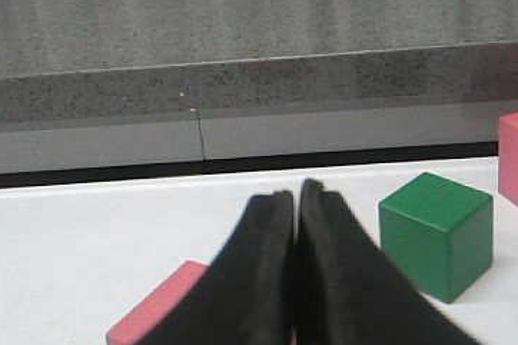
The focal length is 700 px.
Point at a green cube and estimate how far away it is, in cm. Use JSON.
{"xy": [434, 221], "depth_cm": 39.6}
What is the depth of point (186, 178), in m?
0.569
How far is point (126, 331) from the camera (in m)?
0.312
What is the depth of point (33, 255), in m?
0.487
